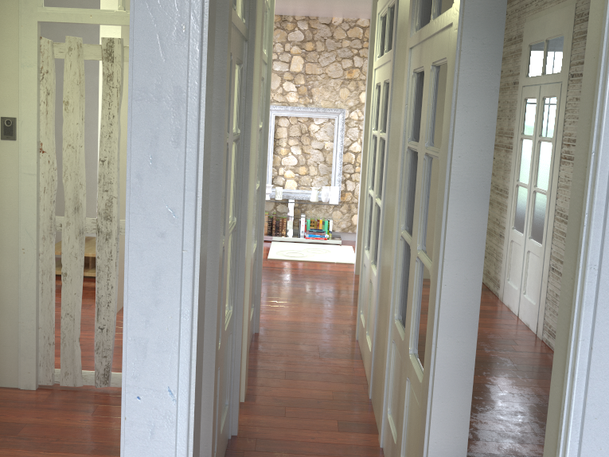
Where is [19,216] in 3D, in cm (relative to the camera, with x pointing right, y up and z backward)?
(-168, 7, -408)

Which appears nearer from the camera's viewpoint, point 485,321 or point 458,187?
point 458,187

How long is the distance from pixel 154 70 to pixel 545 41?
5.57m

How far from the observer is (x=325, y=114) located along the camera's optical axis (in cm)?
947

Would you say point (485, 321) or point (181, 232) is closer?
point (181, 232)

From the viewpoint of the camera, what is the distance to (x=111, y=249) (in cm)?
415

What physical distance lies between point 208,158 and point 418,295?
1.93 m

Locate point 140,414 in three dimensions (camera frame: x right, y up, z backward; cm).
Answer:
(-30, -34, -128)

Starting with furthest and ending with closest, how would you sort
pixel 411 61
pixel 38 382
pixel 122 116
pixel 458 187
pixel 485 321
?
pixel 485 321 > pixel 122 116 > pixel 38 382 > pixel 411 61 > pixel 458 187

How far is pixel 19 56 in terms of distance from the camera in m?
3.93

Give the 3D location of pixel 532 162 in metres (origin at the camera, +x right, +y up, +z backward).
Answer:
(2.00, 0.59, -6.27)

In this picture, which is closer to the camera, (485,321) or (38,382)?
(38,382)

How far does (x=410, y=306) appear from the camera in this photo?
312cm

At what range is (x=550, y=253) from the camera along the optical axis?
573cm

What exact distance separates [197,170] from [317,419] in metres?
3.12

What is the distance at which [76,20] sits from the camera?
388 centimetres

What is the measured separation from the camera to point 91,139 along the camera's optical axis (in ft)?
24.8

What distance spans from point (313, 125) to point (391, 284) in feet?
20.0

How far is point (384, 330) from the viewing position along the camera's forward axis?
3.94m

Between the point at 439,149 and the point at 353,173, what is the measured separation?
22.8 ft

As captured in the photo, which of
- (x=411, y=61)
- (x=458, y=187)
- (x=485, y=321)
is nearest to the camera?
(x=458, y=187)

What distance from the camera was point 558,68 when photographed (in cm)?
576

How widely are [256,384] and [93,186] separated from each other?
3945mm
